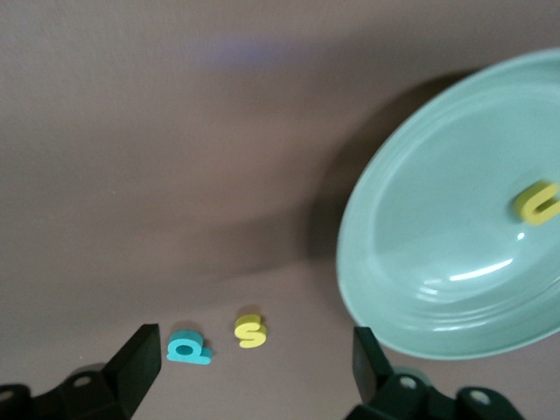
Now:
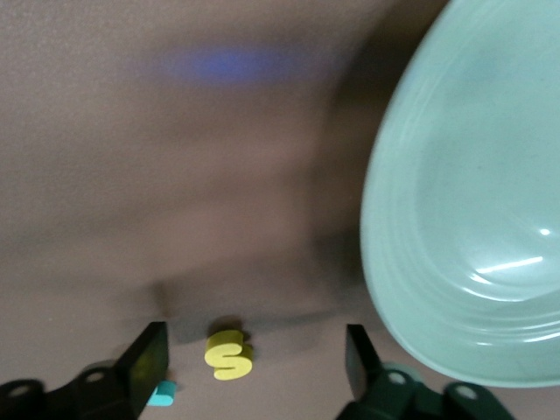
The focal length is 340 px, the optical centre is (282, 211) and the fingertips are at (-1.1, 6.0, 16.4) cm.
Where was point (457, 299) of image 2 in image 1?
[403, 300]
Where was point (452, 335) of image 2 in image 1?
[399, 323]
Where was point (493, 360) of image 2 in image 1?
[427, 341]
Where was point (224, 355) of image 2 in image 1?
[247, 330]
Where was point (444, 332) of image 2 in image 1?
[394, 321]
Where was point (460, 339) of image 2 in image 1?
[405, 326]
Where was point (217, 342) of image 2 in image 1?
[243, 321]
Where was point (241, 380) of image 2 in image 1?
[257, 348]
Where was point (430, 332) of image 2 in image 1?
[383, 320]
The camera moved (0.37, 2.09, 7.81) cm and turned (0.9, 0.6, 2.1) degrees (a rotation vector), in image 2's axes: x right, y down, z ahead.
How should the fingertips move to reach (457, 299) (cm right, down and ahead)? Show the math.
Match in image 1: (403, 300)
Lens distortion: small
Without the rotation = (403, 300) rotated by (-0.9, -0.6, -2.1) degrees = (403, 301)
Parallax in x = 403 − 457 = -54 px
Pixels from centre = 403 − 282 = 121 px
Depth = (focal length × move right − pixels from centre × move ahead) ÷ parallax = (340 × 0.37 − 121 × 7.81) ÷ (-54) = (125.8 − 945.01) ÷ (-54) = -819.21 ÷ (-54) = 15.2 cm
Right of the camera = (x − centre x) × depth ÷ focal length = (457 − 282) × 15.2 ÷ 340 = 7.8 cm
Down from the camera = (y − centre y) × depth ÷ focal length = (299 − 211) × 15.2 ÷ 340 = 3.9 cm
From the fingertips = (right, down, depth) − fingertips = (7.8, 3.9, 15.2) − (-1.1, 6.0, 16.4) = (8.9, -2.1, -1.2) cm
Between the fingers? no
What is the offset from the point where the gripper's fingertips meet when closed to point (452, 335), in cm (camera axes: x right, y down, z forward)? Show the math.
Match in image 1: (399, 323)
Lens distortion: small
Without the rotation = (399, 323) rotated by (-0.9, -0.6, -2.1) degrees = (400, 324)
Parallax in x = 400 − 452 = -52 px
Pixels from centre = 400 − 282 = 118 px
Depth = (focal length × move right − pixels from centre × move ahead) ÷ parallax = (340 × 0.37 − 118 × 7.81) ÷ (-52) = (125.8 − 921.58) ÷ (-52) = -795.78 ÷ (-52) = 15.3 cm
Right of the camera ≈ 7.8 cm
Down from the camera ≈ 5.7 cm
From the fingertips = (right, down, depth) − fingertips = (7.8, 5.7, 15.3) − (-1.1, 6.0, 16.4) = (8.9, -0.3, -1.1) cm
Between the fingers? no
